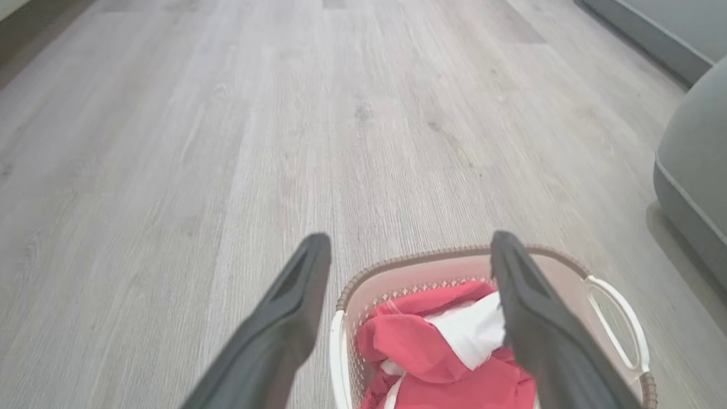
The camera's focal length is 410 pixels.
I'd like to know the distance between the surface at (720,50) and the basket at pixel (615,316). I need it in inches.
The distance is about 37.9 inches.
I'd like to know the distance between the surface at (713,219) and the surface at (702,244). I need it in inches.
The distance is about 2.3 inches.
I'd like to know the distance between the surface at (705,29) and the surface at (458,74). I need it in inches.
The distance is about 26.8 inches.
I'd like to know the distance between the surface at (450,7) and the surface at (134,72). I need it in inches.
The distance is about 44.2 inches.
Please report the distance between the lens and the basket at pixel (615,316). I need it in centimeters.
Somewhere near 39.9 centimeters.
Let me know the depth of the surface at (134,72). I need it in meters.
1.166 meters or so.
